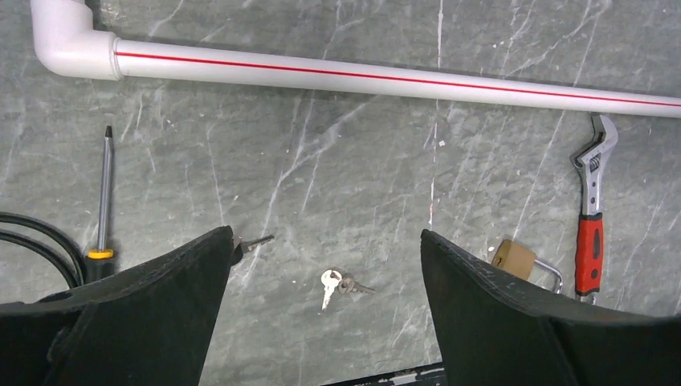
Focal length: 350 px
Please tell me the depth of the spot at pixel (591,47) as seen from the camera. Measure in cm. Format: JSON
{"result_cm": 41.5}
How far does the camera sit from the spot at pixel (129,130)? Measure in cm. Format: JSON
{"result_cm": 27.7}
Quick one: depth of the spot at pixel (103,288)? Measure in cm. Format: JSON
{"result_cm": 8.3}
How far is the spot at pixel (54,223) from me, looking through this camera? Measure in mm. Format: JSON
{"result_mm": 270}
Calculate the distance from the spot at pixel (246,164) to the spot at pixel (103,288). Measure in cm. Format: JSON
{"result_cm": 23.3}
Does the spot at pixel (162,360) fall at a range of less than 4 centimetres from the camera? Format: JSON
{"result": false}
